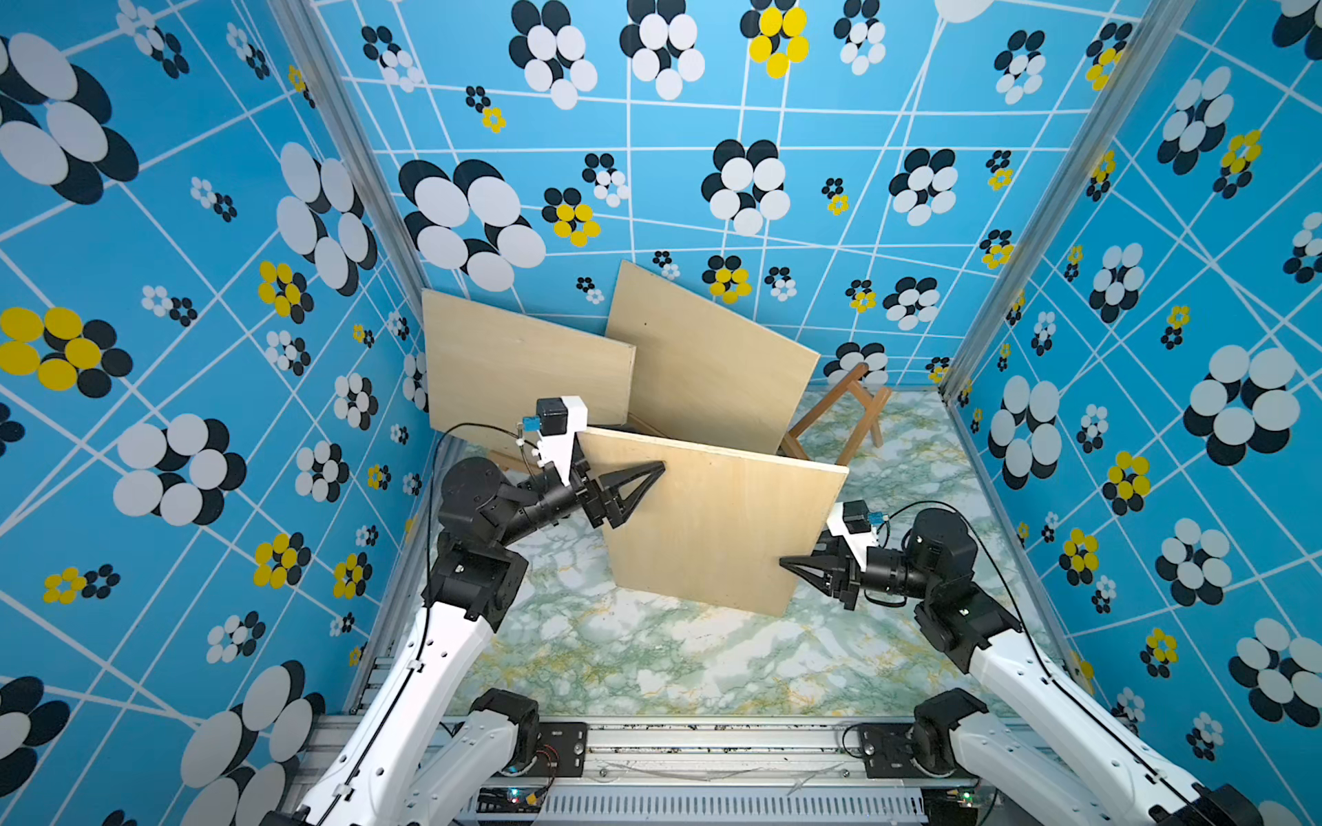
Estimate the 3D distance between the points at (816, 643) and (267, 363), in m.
0.924
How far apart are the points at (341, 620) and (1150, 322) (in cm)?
133.6
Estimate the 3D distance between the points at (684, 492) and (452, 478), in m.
0.265
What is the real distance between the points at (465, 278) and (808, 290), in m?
0.716
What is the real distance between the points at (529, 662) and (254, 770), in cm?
36.0
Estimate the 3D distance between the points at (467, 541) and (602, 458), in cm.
16.9
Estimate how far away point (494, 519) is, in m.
0.500
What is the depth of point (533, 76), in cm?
77.6
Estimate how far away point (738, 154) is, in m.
0.873
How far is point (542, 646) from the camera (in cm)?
85.2
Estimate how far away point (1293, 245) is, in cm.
56.5
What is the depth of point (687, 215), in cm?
95.2
